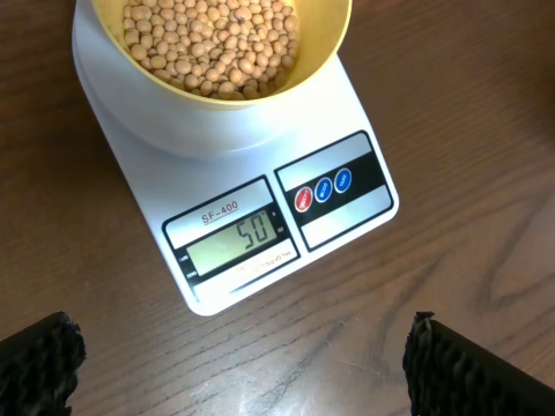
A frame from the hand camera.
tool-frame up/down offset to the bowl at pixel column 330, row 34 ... 3 inches up
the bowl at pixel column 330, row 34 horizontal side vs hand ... right
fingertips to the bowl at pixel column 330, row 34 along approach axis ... 5 inches
